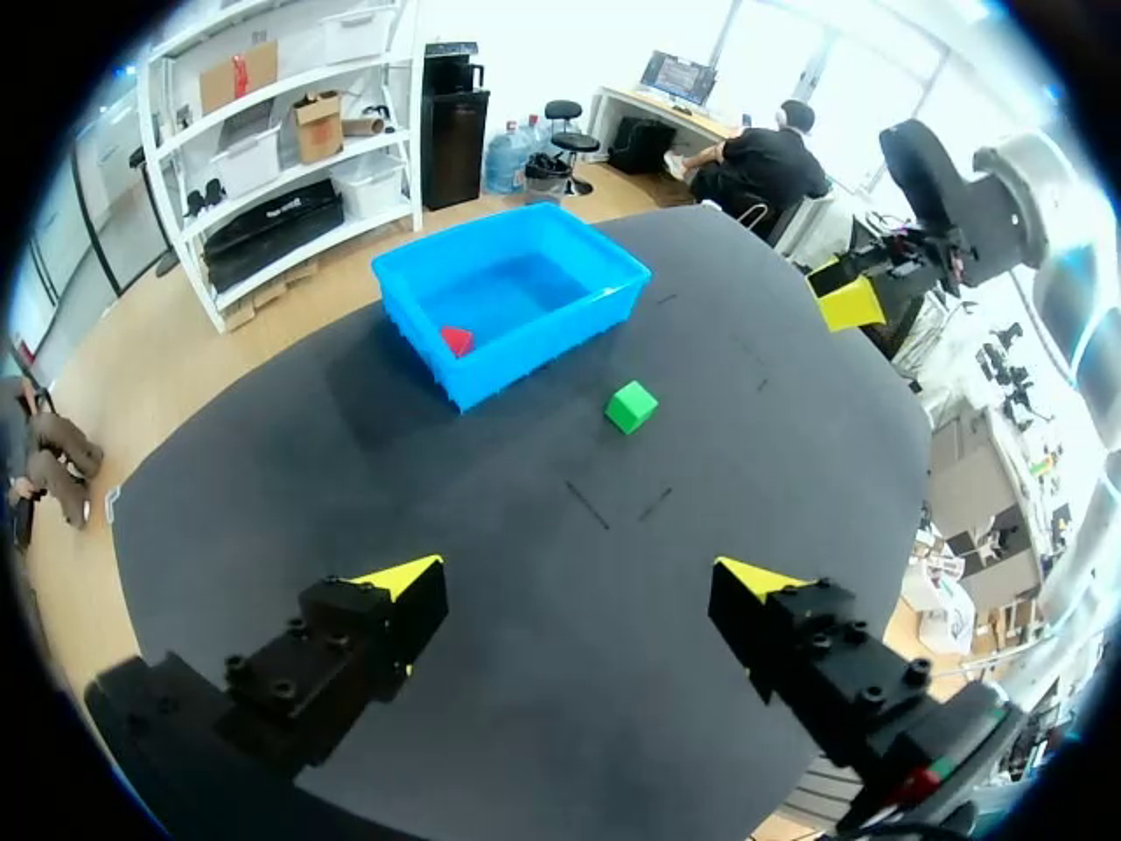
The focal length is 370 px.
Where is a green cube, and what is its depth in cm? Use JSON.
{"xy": [629, 407], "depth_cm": 30.6}
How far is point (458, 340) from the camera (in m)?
0.30
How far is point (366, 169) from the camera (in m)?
1.19
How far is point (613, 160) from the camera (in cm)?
226.9
